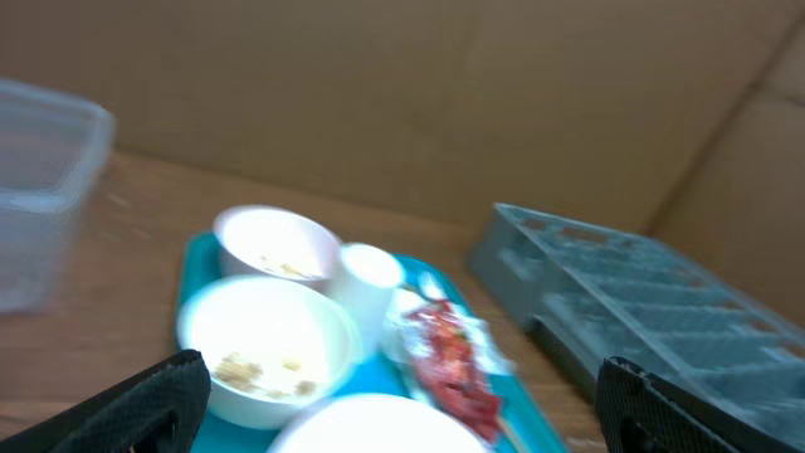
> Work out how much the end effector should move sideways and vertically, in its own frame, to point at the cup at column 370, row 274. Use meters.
0.027 meters left, then 0.109 meters down.
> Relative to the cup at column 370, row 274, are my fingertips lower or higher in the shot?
Lower.
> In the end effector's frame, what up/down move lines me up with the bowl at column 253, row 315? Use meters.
0.126 meters down.
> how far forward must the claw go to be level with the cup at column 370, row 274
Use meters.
Around 0.212 meters.
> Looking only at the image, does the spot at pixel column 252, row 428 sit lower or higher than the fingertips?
Lower.
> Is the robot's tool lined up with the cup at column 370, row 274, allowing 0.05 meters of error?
Nope.
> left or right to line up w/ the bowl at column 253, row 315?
Left.
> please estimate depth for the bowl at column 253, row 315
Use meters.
Around 0.313 meters.
